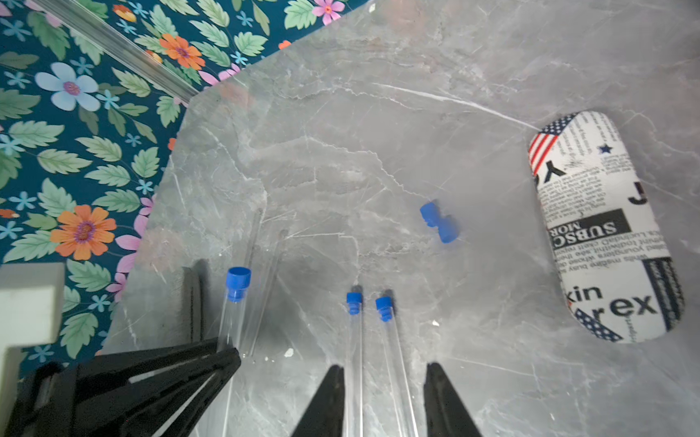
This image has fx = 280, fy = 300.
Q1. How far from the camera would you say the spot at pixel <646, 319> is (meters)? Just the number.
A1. 0.142

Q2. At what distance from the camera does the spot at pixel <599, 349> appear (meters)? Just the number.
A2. 0.173

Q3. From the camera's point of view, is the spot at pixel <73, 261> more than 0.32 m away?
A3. Yes

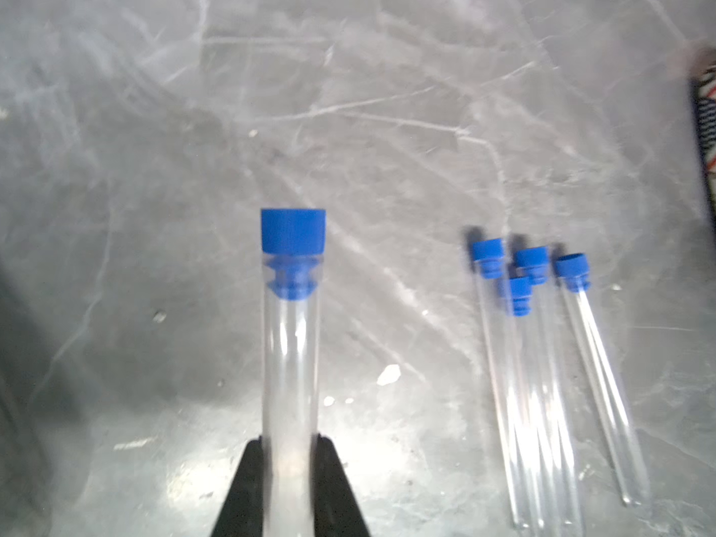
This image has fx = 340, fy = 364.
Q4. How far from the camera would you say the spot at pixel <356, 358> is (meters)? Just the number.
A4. 0.180

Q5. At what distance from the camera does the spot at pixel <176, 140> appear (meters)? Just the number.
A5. 0.146

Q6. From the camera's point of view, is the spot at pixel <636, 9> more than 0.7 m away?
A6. No

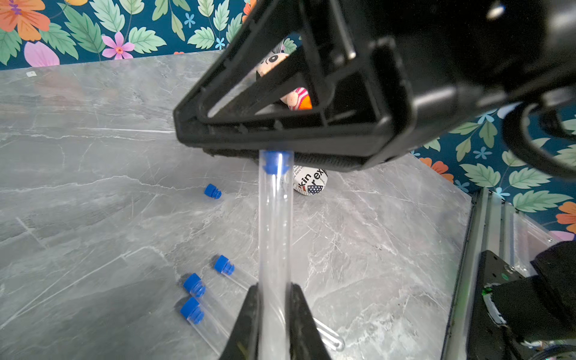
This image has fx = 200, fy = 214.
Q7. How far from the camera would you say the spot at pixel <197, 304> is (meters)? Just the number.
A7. 0.198

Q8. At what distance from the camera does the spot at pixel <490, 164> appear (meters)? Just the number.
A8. 0.458

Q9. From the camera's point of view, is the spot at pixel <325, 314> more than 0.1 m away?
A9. Yes

